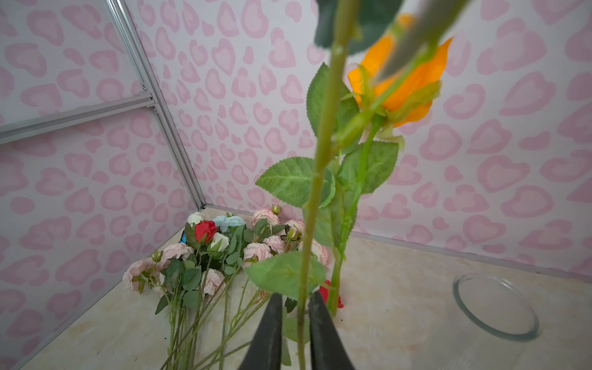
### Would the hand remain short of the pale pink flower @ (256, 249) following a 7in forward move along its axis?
Yes

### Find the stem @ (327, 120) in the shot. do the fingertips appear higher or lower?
In the shot, the fingertips appear lower than the stem @ (327, 120).

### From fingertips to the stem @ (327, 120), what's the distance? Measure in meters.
Distance is 0.077m.

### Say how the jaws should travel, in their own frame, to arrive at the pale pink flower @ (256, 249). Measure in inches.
You'd move 3.4in left, 10.3in down and 12.4in forward.

